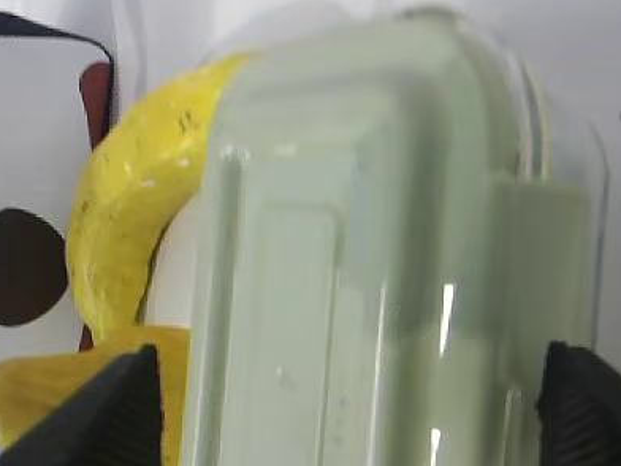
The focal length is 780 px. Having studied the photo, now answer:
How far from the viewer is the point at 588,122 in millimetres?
180

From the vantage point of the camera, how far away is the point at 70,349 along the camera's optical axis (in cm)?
38.7

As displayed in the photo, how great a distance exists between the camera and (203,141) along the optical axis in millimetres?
267

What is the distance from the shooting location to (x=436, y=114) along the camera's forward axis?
0.436ft

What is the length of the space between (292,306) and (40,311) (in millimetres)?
249

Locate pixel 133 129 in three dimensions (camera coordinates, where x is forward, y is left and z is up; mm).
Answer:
(298, 66, 39)

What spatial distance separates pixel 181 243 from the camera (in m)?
0.346

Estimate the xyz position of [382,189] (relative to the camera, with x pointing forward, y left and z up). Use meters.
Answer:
(0.141, -0.013, 0.008)

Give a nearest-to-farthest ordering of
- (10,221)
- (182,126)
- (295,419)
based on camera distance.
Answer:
1. (295,419)
2. (182,126)
3. (10,221)

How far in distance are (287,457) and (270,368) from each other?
19 mm

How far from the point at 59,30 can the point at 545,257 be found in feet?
1.165

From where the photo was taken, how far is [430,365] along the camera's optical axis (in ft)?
0.431

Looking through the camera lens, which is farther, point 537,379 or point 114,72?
point 114,72

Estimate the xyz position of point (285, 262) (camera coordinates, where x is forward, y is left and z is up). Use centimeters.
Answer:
(16.7, 0.5, -0.6)

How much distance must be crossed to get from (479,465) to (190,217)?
233mm

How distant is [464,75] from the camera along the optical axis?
132mm

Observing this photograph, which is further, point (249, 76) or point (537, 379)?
point (249, 76)

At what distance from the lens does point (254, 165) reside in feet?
0.589

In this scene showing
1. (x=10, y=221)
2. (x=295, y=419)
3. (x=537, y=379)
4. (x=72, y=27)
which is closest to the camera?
(x=537, y=379)

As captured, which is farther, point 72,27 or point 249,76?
point 72,27

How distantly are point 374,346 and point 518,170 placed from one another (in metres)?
0.042

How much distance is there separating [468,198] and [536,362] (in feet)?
0.095

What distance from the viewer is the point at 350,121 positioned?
150 mm
